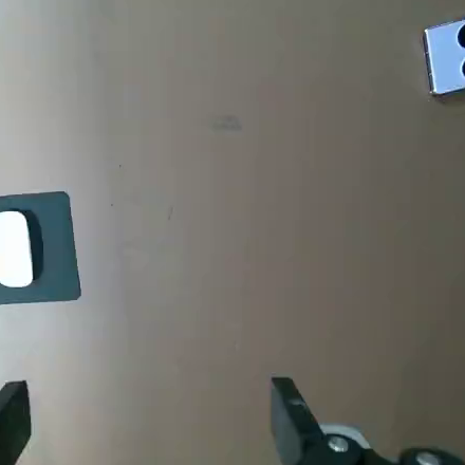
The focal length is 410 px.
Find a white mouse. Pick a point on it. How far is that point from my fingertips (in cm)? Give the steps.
Where the fingertips would meet: pixel (153, 381), depth ≈ 15.6 cm
White mouse: pixel (8, 226), depth ≈ 59.1 cm
Forward = object depth - fingertip depth = 59.1 - 15.6 = 43.5 cm
Right of the fingertips ≈ -23.3 cm
Down from the fingertips ≈ -7.2 cm
Straight-line distance = √(forward² + right² + down²) = √(43.5² + (-23.3)² + (-7.2)²) = 49.9 cm
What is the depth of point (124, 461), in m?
0.656
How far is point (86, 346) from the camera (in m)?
0.629
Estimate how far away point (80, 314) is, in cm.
62.2
